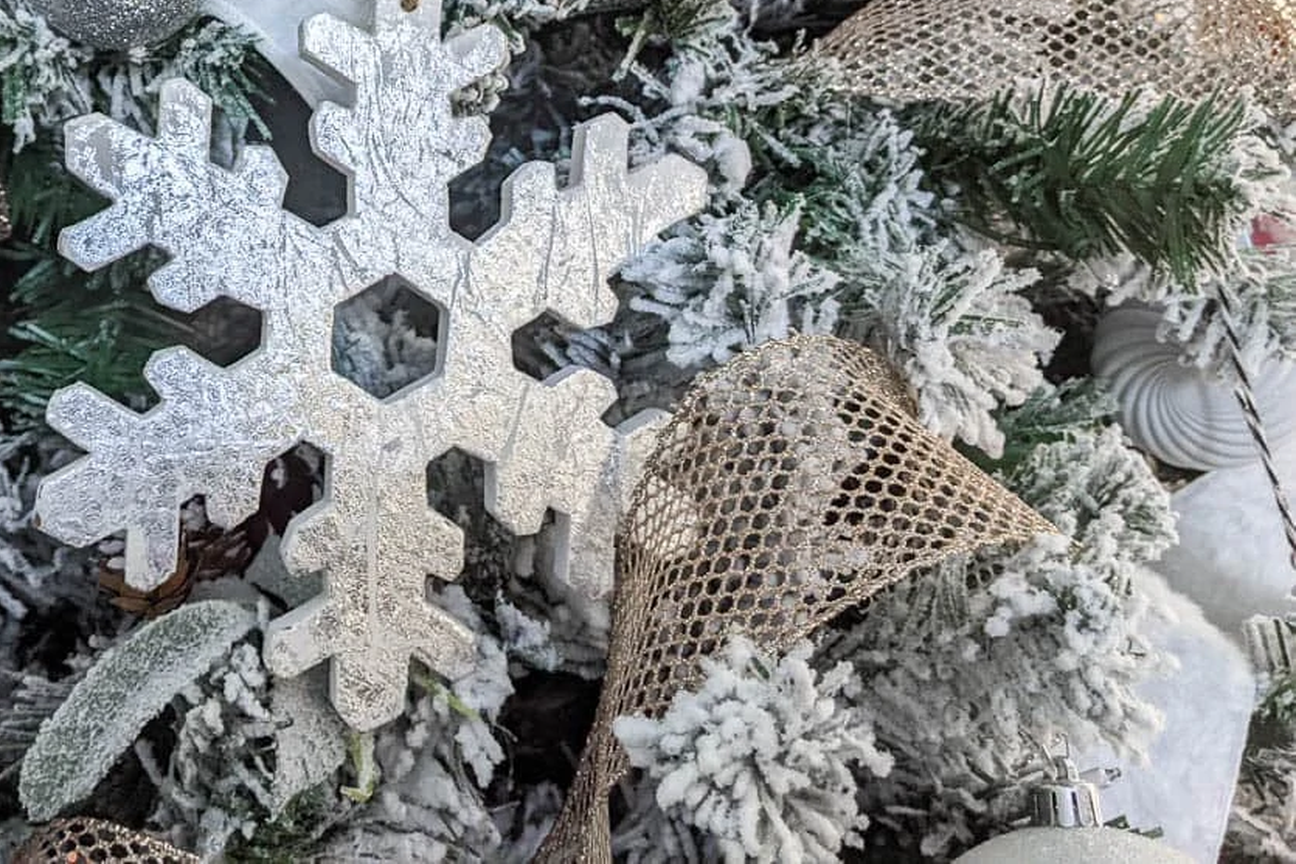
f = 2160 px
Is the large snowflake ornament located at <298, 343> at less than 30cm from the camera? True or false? false
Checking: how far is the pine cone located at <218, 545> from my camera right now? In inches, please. ~24.8in
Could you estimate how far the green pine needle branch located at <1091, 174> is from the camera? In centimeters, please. ~65.0cm
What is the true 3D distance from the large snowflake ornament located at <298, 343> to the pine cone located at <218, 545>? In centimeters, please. ~7.2cm
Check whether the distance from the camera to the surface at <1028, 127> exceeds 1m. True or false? false
